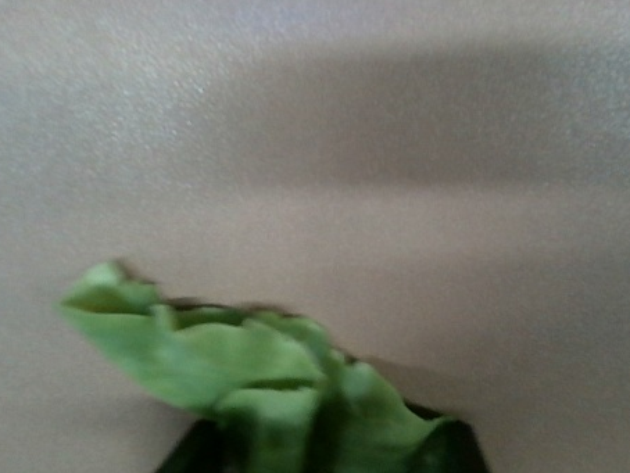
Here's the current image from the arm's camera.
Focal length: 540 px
The crinkled dark green lettuce leaf at <294, 434> and the spot at <147, 437>: distance? (in cm) No need to be exact. Return JSON.
Answer: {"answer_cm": 5}
The spot at <329, 63> and the spot at <616, 362>: distance? (in cm) No need to be exact. Return JSON.
Answer: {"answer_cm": 11}
The spot at <229, 248> and the spot at <68, 7>: distance? (in cm) No need to be exact. Return JSON.
Answer: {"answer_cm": 7}
